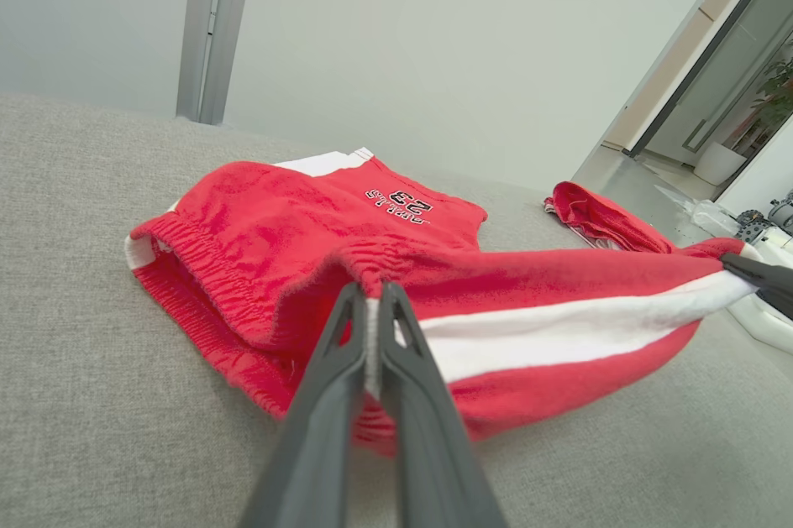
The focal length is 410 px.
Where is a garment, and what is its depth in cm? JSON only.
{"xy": [293, 236], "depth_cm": 24.2}
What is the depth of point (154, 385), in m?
0.167
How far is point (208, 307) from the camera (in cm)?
19.7
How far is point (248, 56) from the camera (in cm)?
63.7
